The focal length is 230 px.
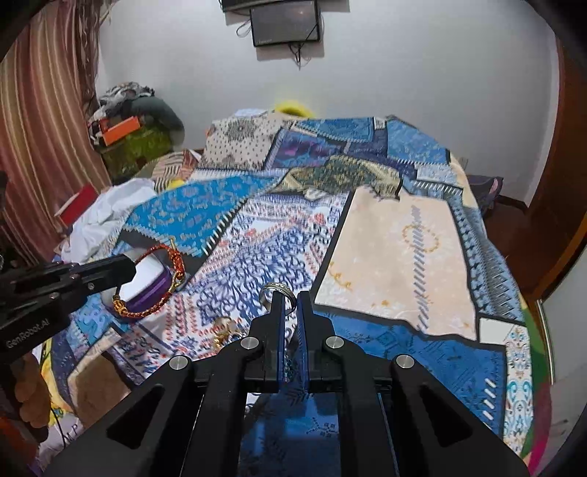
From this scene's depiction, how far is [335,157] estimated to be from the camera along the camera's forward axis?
472mm

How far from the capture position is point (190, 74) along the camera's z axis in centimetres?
117.0

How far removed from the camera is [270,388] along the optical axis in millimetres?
64

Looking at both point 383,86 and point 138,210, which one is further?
point 383,86

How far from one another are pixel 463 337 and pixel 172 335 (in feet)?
0.825

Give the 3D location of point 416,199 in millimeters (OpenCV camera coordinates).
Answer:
(212, -70, 319)

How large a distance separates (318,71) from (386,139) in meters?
0.858

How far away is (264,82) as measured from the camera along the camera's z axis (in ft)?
3.851

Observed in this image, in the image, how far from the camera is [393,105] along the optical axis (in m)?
1.095

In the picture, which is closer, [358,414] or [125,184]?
[358,414]

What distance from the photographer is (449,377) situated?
11.5cm

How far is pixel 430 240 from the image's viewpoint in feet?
0.818

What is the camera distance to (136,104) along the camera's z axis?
3.576 feet

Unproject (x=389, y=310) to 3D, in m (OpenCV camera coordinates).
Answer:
(0.084, 0.055, 0.165)

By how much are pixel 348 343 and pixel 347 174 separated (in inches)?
16.09

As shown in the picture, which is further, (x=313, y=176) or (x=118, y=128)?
(x=118, y=128)

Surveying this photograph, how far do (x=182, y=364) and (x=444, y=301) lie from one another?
0.227 meters
